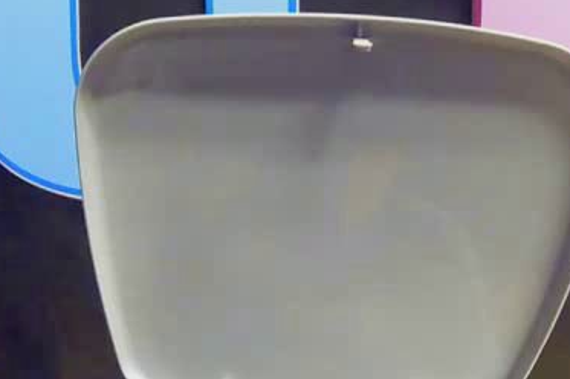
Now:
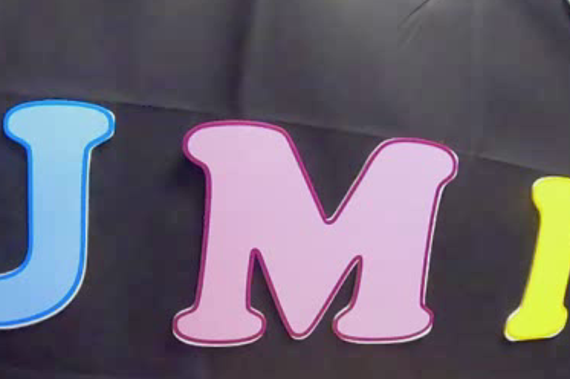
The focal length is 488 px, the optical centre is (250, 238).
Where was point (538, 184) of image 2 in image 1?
out of view
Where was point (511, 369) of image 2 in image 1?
out of view
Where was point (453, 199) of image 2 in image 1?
out of view
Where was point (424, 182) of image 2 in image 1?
out of view
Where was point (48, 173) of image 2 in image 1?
out of view
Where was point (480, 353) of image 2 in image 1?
out of view
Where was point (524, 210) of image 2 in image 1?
out of view
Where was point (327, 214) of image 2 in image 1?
out of view
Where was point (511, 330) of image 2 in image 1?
out of view
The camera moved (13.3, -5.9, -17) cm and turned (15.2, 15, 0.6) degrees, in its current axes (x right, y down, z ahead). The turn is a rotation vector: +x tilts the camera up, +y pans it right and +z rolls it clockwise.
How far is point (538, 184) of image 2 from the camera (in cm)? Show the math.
Match in image 1: out of view, so can't triangulate
Depth ≈ 65.0 cm
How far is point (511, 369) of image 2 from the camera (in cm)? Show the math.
Match in image 1: out of view, so can't triangulate
Depth ≈ 70.7 cm
